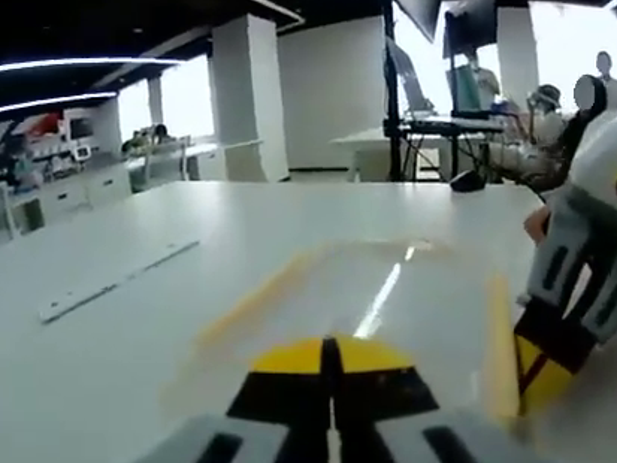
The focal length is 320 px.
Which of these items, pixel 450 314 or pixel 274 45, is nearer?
pixel 450 314

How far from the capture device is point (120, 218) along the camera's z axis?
0.707m

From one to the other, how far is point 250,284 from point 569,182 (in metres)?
0.330

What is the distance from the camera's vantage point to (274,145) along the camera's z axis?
4.726 m

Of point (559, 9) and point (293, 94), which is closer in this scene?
point (559, 9)

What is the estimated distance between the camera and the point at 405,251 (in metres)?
0.400

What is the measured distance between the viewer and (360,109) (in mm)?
4637

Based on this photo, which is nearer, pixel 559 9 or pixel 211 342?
pixel 211 342

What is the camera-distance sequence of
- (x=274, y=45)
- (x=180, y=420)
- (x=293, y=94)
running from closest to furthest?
1. (x=180, y=420)
2. (x=274, y=45)
3. (x=293, y=94)

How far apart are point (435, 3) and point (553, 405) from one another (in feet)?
4.154

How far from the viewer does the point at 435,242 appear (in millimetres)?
415

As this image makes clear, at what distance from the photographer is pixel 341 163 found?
16.597 ft

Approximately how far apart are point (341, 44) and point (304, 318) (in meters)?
5.167

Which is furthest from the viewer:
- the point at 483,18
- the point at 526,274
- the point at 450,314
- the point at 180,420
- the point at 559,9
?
the point at 559,9

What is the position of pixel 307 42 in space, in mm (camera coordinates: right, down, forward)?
(-63, -3146, 4592)

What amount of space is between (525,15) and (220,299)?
512.5 cm

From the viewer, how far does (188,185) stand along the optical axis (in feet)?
3.391

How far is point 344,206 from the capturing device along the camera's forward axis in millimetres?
623

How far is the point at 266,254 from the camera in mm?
445

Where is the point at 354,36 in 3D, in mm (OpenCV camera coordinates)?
(712, -3086, 4277)

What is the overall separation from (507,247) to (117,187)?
2.533 m

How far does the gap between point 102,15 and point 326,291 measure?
4460 millimetres

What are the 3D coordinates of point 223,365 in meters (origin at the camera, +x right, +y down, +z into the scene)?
(-0.070, 0.111, 0.236)
